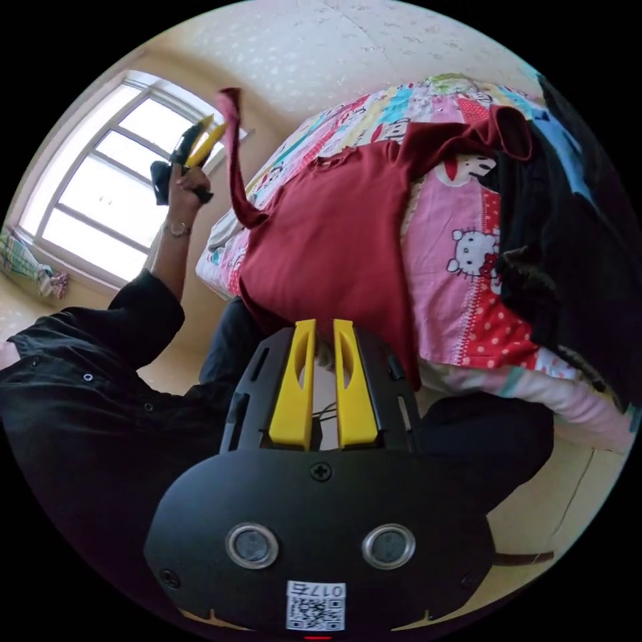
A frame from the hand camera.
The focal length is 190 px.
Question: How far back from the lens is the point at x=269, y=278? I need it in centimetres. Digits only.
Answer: 44.8

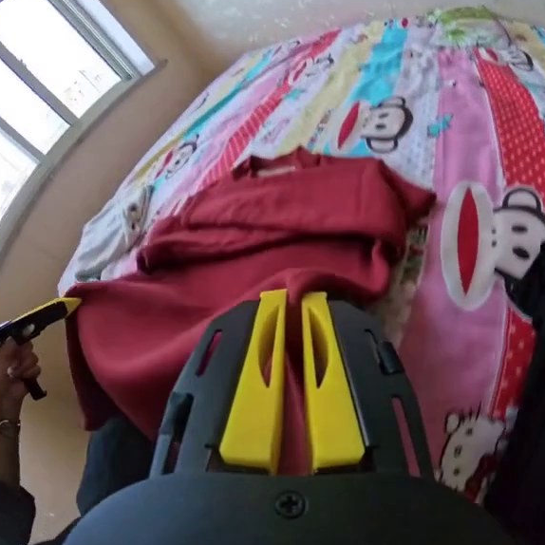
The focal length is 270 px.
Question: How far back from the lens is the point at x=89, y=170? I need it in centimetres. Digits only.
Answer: 130.4

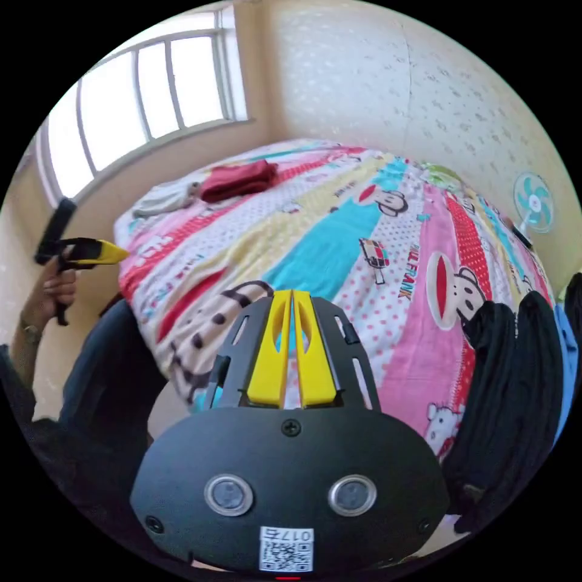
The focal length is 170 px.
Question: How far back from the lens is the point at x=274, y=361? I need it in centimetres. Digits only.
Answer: 7.2

